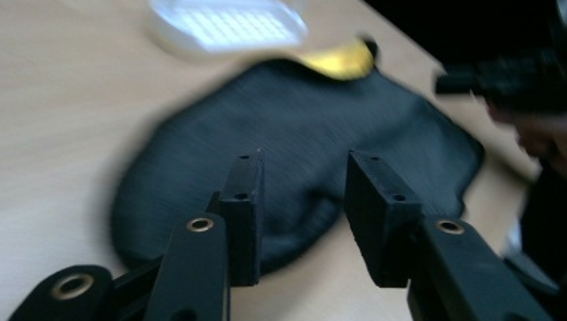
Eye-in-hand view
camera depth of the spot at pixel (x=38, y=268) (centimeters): 13.0
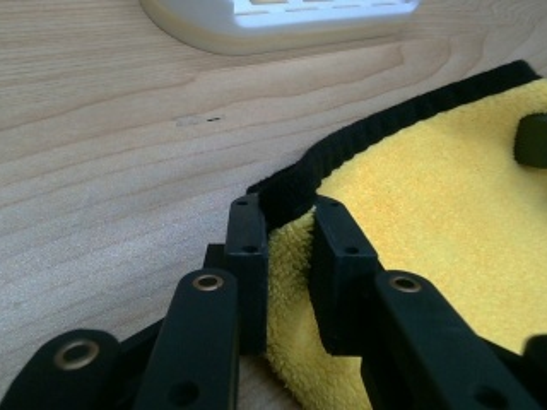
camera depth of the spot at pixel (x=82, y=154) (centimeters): 11.0
